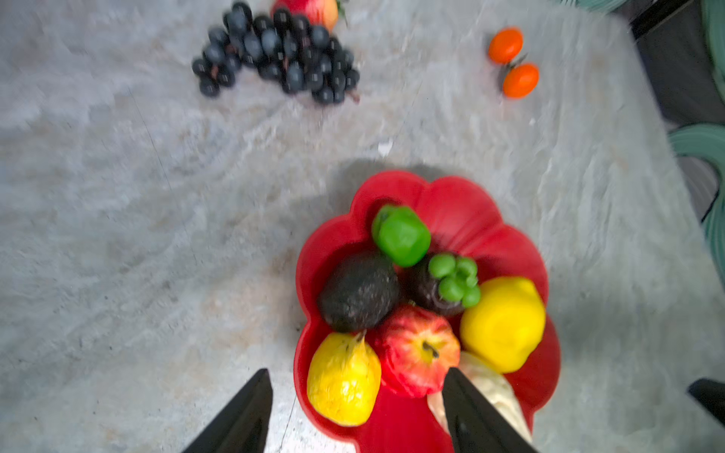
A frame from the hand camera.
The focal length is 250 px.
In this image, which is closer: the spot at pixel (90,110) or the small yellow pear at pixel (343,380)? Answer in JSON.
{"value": "small yellow pear at pixel (343,380)"}
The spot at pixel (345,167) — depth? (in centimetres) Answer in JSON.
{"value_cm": 28.4}
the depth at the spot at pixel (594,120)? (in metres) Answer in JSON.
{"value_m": 0.415}
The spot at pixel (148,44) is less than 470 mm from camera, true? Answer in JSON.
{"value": true}
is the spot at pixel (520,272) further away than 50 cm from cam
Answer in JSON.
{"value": false}
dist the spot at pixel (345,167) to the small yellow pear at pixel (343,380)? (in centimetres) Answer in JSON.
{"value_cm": 19.8}
